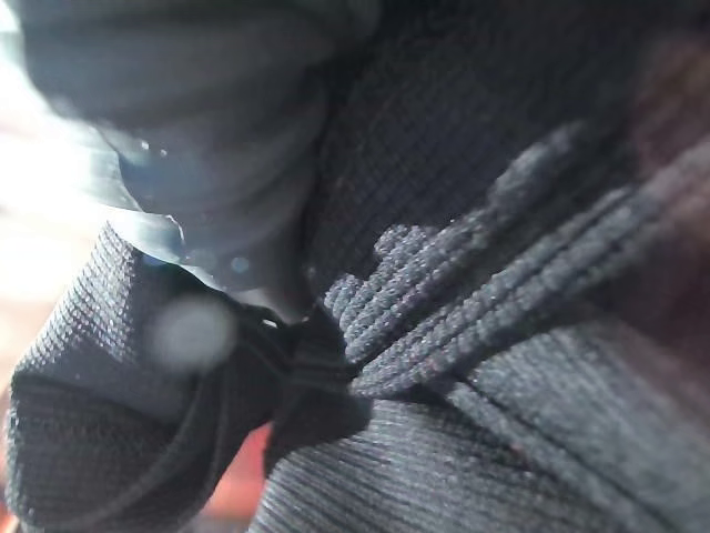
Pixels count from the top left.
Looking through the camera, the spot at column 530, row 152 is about 7 centimeters away.
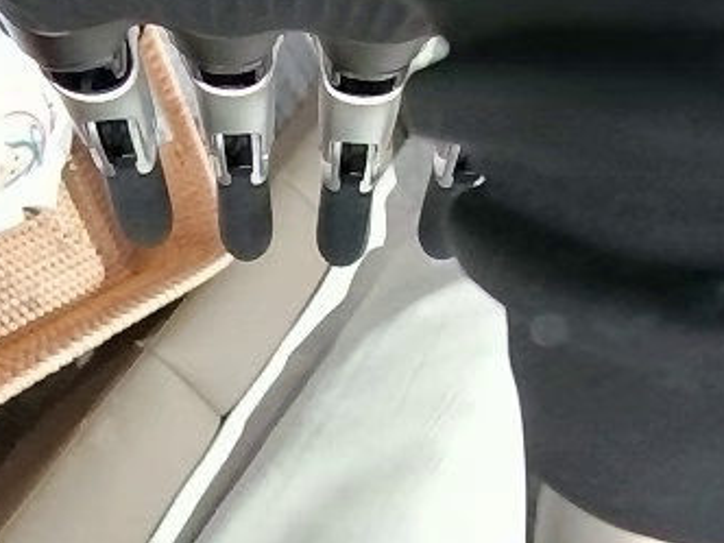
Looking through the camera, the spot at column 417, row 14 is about 7 centimeters away.
